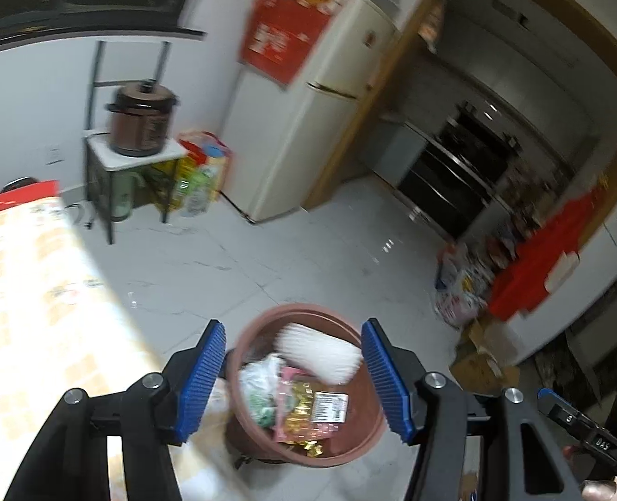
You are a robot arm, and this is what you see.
Looking at point (274, 59) and point (92, 289), the camera sits closer to point (92, 289).
From where the picture was taken, point (147, 91) is about 83 cm away.
The distance between the lens and point (363, 255) is 195 cm.
In this image, the depth of point (201, 214) is roughly 151 cm.
By my estimate, point (288, 467) is 81 cm from the camera.
Point (274, 59) lies at a distance from point (201, 214) of about 92 cm.
Measured from the camera, point (159, 395) is 7 cm away.
